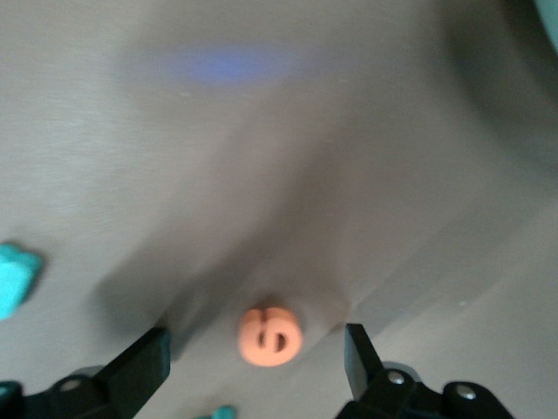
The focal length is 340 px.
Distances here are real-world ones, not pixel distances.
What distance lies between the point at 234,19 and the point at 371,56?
47 millimetres

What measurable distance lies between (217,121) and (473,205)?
0.348ft

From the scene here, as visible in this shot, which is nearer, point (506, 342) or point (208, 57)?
point (208, 57)

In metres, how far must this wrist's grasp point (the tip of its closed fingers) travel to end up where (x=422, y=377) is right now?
0.083

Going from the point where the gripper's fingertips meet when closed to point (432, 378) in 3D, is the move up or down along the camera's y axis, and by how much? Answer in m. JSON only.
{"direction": "down", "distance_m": 0.023}

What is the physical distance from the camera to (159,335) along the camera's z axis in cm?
13.8

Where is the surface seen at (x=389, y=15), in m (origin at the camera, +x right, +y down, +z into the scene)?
(0.035, -0.064, 0.110)

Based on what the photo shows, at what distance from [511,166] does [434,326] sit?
0.254 feet

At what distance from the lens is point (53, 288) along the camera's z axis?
0.422 ft

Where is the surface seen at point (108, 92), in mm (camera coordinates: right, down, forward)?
(-56, -39, 109)

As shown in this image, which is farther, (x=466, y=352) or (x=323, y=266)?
(x=466, y=352)

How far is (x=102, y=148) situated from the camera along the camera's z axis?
0.114 meters

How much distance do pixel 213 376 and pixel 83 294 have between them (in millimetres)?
66

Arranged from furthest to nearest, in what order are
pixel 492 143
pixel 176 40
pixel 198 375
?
pixel 198 375, pixel 492 143, pixel 176 40

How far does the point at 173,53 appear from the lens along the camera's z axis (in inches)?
4.22

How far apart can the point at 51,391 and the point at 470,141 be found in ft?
0.552

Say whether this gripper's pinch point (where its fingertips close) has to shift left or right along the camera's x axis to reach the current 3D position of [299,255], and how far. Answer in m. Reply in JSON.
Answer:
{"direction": "right", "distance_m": 0.018}

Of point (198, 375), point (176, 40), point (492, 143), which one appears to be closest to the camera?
point (176, 40)

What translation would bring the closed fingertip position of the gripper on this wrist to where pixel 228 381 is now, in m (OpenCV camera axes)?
(-0.013, 0.018, -0.012)

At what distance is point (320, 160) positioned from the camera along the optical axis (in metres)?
0.124

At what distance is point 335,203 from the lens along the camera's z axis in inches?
5.11

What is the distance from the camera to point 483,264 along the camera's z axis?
0.147m

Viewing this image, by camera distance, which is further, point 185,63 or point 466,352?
point 466,352

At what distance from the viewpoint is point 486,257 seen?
0.145 m

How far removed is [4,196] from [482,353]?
21.4 centimetres

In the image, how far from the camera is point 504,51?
116mm

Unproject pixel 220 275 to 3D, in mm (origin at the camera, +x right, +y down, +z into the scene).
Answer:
(-24, 26, 134)
